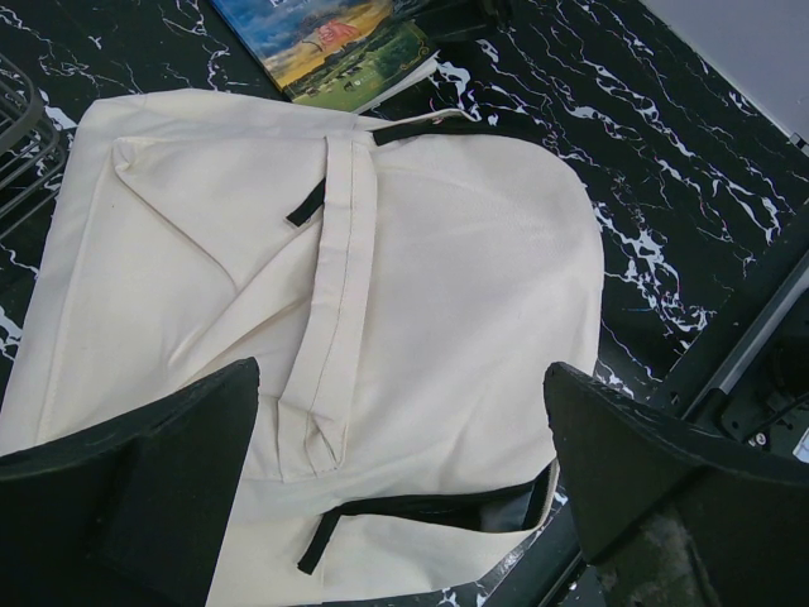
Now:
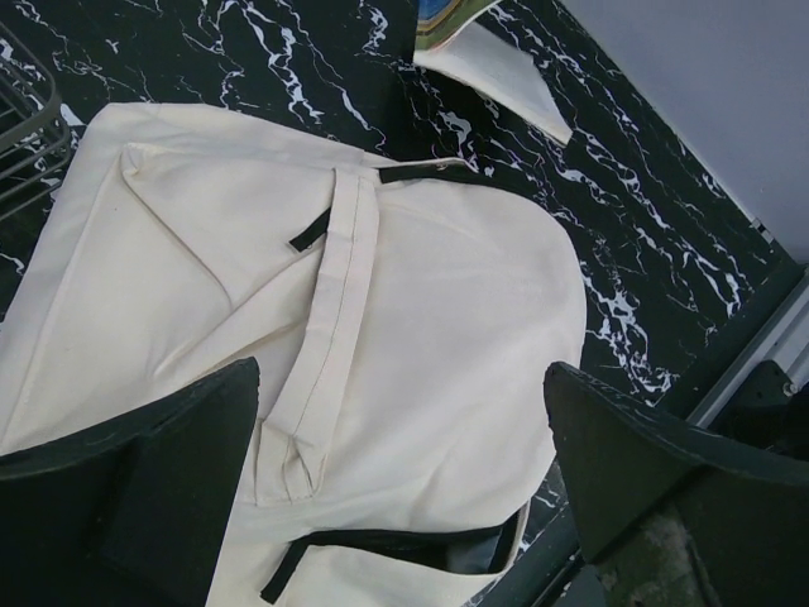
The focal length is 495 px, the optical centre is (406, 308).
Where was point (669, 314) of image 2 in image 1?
[700, 248]
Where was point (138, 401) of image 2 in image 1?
[157, 391]
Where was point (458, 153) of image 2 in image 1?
[458, 105]
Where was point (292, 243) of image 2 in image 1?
[290, 218]
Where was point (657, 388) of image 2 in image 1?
[693, 327]
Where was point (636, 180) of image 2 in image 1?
[654, 108]
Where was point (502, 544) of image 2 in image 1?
[535, 499]
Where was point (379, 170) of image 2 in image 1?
[373, 132]
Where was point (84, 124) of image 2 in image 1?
[76, 125]
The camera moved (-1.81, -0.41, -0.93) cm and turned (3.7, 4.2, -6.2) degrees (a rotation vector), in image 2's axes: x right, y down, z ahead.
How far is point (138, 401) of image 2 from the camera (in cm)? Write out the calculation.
Same point in image 1: (157, 391)
Lens distortion: small
Corrected for the turn = (157, 391) rotated by (-3.7, -4.2, 6.2) degrees = (97, 397)
Shift in x = 97 - 138 = -41 px
Pixels from centre = 97 - 406 = -309 px
Depth = (focal length * move right - pixels from centre * move ahead) / shift = (495 * (-1.81) - (-309) * (-0.93)) / (-41) = (-895.95 - 287.37) / (-41) = -1183.32 / (-41) = 28.9 cm
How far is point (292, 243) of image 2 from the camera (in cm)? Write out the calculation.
Same point in image 1: (290, 218)
Lens distortion: small
Corrected for the turn = (290, 218) rotated by (-3.7, -4.2, 6.2) degrees = (261, 235)
Shift in x = 261 - 292 = -31 px
Pixels from centre = 261 - 406 = -145 px
Depth = (focal length * move right - pixels from centre * move ahead) / shift = (495 * (-1.81) - (-145) * (-0.93)) / (-31) = (-895.95 - 134.85) / (-31) = -1030.8 / (-31) = 33.3 cm
